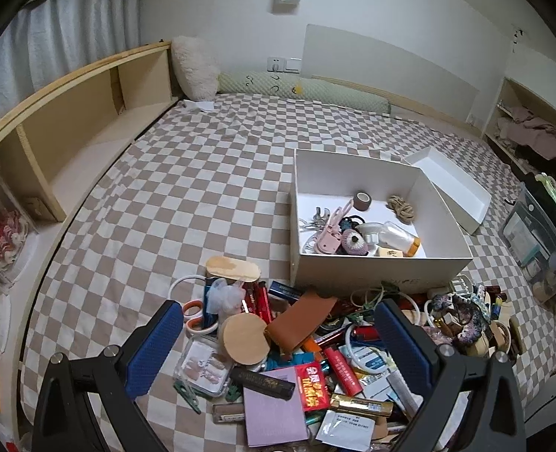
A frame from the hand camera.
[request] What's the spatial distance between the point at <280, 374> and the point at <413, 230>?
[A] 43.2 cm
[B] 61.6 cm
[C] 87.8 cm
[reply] [A] 43.2 cm
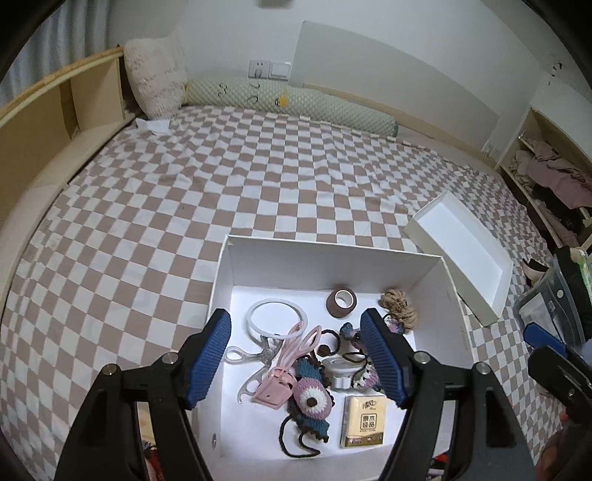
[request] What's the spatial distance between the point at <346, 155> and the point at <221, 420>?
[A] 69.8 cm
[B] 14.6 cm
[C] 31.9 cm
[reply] [A] 69.8 cm
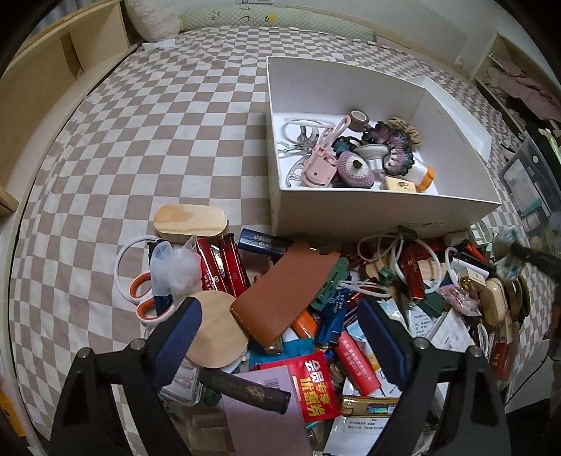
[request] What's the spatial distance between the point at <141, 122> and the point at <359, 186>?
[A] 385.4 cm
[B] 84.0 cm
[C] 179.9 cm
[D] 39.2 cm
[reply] [D] 39.2 cm
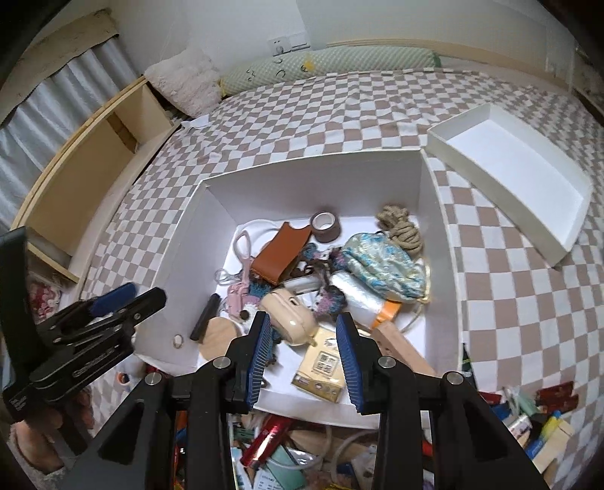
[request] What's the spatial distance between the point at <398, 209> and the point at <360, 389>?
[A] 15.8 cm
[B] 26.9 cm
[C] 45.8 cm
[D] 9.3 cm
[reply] [B] 26.9 cm
